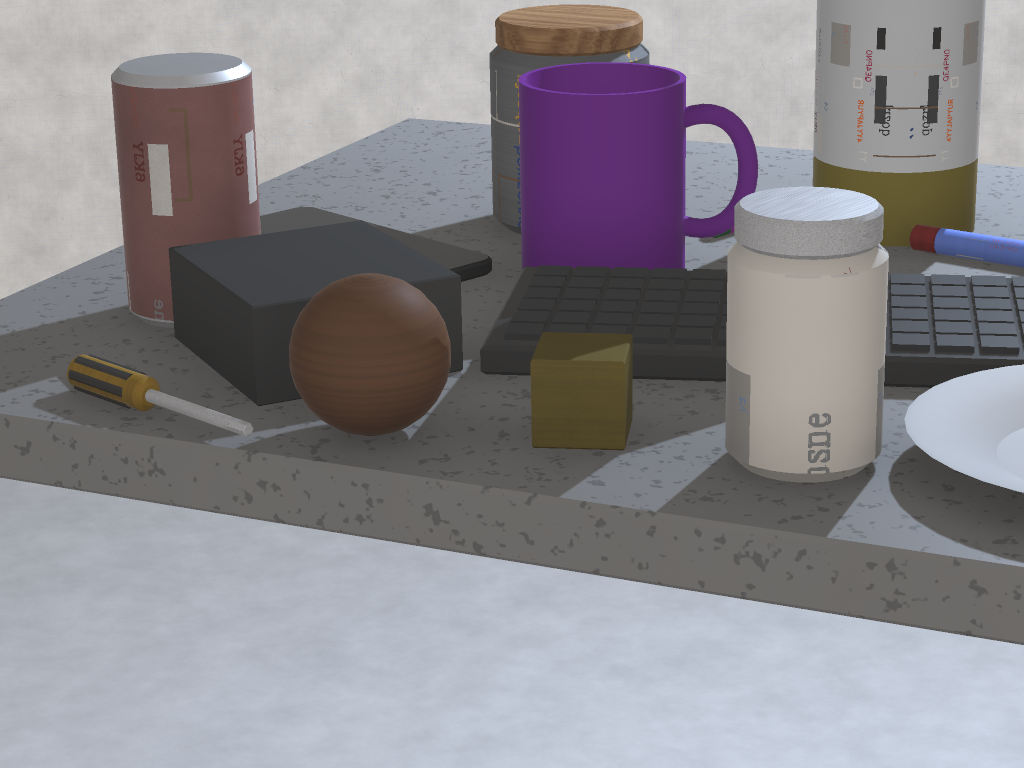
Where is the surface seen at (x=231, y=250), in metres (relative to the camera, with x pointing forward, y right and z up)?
(1.043, -0.129, 0.062)

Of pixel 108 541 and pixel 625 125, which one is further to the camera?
pixel 108 541

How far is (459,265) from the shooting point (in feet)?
3.76

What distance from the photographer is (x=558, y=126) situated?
110.5cm

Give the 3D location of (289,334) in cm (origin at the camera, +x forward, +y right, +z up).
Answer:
(96.9, -9.5, 2.1)

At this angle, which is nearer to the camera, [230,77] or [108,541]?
[230,77]

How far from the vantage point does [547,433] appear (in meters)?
0.92

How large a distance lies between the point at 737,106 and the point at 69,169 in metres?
1.08

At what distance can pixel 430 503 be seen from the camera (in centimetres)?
89.0

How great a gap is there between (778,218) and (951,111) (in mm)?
365

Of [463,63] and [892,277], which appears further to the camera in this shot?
[463,63]

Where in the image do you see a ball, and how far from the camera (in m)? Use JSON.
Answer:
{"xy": [370, 354], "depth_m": 0.897}

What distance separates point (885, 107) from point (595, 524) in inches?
15.84

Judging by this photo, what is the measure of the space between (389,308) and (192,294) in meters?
0.16

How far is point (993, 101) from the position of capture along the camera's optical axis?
12.078 feet

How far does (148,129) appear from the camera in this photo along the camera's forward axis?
1048mm

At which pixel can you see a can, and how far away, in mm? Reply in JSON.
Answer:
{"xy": [181, 164], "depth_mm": 1051}

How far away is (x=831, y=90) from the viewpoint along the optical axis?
1.19 metres

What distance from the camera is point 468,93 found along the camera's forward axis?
142.48 inches
